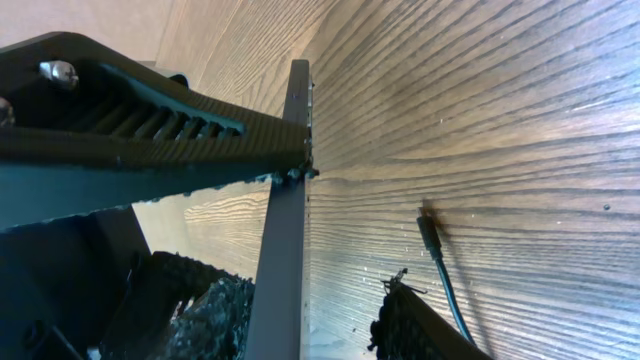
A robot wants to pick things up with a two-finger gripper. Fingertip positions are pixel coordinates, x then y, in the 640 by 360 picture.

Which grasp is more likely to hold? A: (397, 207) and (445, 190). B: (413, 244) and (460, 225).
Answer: B

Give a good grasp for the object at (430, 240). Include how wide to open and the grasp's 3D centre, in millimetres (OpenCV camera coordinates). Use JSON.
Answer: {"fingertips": [[433, 270], [469, 260]], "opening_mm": 28, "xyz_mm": [80, 52, 195]}

